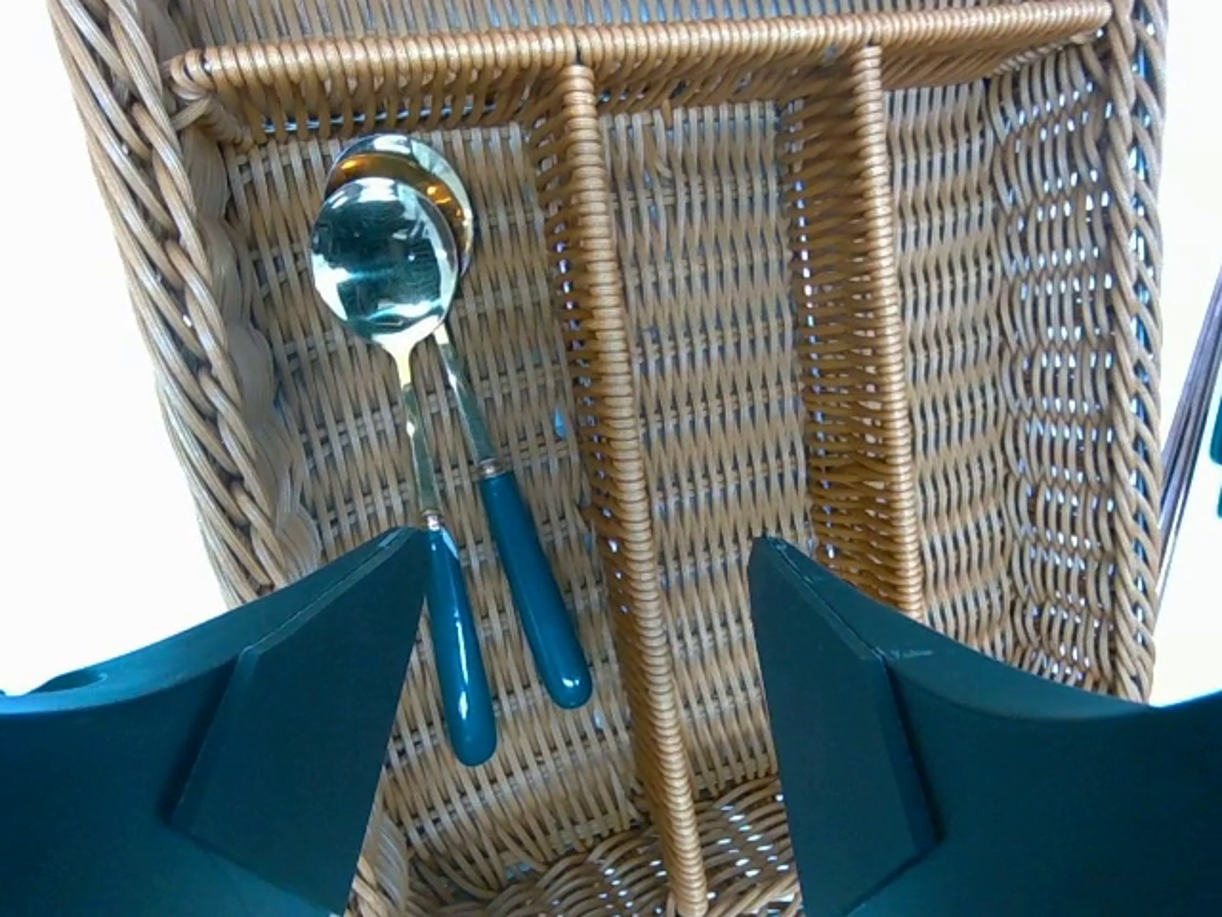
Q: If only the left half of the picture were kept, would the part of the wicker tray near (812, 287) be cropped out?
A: yes
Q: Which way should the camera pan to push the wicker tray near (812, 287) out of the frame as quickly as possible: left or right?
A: left
